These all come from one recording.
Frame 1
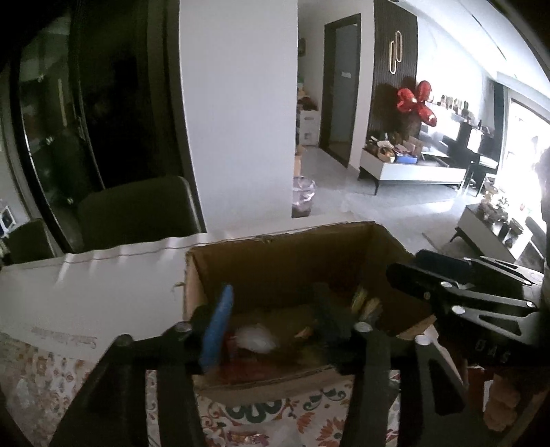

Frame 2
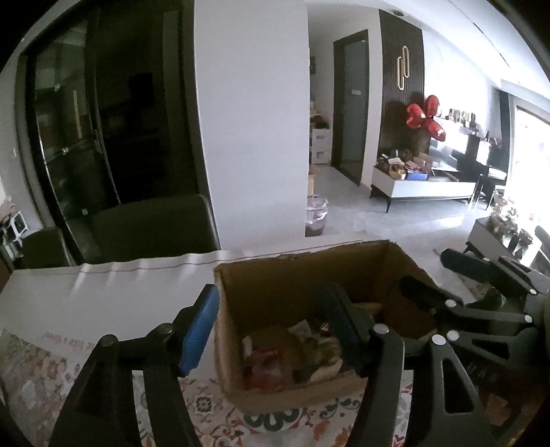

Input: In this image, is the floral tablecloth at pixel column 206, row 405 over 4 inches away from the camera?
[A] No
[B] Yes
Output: [B]
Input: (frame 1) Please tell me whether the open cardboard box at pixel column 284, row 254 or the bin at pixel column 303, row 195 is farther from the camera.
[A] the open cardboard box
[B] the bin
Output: [B]
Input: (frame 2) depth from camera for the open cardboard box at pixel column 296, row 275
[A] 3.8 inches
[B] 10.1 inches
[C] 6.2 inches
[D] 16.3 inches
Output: [B]
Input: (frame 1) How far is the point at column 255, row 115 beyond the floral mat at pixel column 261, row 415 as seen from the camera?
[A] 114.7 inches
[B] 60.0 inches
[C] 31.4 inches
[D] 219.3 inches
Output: [C]
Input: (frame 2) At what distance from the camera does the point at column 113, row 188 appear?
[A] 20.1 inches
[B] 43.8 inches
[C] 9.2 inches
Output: [B]
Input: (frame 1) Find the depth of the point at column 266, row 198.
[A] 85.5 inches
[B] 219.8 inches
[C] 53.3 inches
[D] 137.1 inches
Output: [C]
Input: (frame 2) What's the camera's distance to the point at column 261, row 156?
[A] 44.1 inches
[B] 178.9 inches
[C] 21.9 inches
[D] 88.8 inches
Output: [A]
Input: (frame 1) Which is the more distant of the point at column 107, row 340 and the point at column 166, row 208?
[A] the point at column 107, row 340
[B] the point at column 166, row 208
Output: [B]
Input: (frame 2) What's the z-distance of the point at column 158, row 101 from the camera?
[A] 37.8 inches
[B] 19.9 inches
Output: [A]
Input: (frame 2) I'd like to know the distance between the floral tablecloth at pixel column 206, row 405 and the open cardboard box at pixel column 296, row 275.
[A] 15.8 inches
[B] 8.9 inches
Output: [B]
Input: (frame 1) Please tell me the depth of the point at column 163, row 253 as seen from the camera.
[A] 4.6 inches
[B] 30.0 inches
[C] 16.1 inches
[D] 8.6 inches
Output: [C]
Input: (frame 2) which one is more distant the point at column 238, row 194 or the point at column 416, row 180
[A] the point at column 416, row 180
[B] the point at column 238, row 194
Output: [A]
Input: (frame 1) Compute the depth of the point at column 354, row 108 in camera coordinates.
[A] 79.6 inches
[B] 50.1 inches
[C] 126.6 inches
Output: [A]
